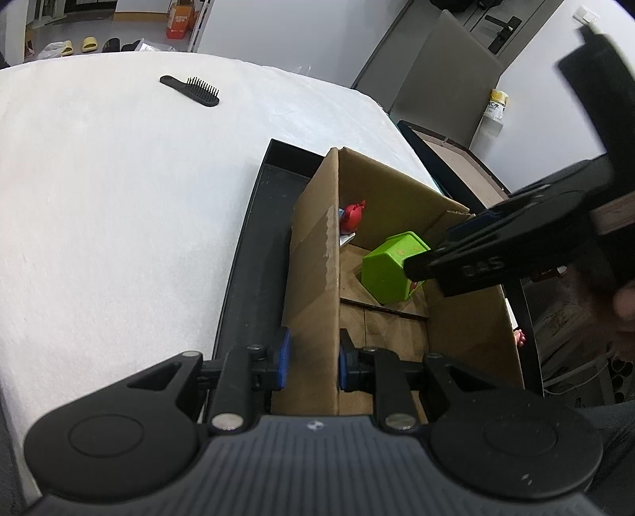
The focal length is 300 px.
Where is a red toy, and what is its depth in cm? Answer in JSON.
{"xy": [351, 217], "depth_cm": 24.0}
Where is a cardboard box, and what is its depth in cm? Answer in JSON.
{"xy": [468, 326], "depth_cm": 22.7}
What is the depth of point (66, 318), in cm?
15.5
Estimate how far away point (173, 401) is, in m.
0.061
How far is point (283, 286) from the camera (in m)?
0.246
